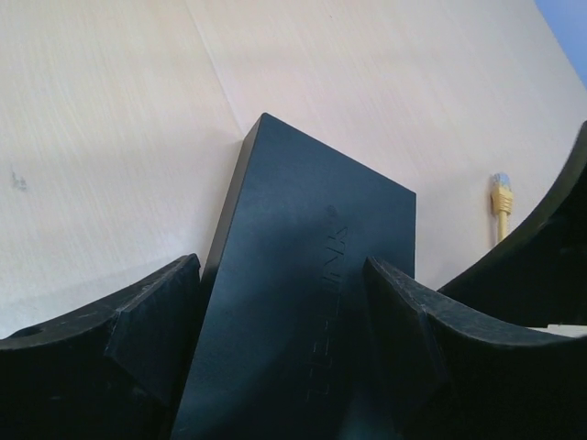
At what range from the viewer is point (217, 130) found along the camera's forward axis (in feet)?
0.60

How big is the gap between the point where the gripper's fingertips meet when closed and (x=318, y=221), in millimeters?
25

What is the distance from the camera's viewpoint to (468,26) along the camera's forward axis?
0.40 meters

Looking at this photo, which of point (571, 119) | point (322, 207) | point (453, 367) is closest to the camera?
point (453, 367)

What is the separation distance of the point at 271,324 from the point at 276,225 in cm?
3.9

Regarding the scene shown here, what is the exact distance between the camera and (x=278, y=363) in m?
0.13

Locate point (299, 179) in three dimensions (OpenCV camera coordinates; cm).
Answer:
(0.2, -2.0, 15.9)

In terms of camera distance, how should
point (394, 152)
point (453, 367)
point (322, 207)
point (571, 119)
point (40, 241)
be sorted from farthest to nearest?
point (571, 119) → point (394, 152) → point (322, 207) → point (40, 241) → point (453, 367)

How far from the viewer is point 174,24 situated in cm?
19.0

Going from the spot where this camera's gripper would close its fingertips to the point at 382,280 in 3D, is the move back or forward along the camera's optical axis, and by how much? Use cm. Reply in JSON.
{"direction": "back", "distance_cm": 2.6}

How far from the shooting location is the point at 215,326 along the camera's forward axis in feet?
0.39

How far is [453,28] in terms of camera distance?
37.9 cm

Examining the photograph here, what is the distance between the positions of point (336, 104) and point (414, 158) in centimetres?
7.0

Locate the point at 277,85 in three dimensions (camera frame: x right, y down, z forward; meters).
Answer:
(-0.011, -0.083, 0.214)

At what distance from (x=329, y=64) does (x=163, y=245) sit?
0.17 meters

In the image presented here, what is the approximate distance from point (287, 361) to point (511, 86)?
42.1cm

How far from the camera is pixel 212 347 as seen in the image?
117 mm

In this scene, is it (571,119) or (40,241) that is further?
(571,119)

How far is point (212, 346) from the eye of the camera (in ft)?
0.38

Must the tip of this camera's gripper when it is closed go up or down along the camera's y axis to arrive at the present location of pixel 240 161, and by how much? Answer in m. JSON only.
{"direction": "up", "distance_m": 0.045}

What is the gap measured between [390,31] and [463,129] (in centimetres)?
10.5

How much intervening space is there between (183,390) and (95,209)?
0.08m

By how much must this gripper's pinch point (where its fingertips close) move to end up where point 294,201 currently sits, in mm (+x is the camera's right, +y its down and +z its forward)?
(5, -26, 4)

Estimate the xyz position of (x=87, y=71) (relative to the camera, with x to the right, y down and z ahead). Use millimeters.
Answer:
(-93, -68, 158)

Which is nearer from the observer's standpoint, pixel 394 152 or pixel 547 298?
pixel 547 298

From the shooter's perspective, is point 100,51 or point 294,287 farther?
point 100,51

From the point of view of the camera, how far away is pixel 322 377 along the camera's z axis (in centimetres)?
13.6
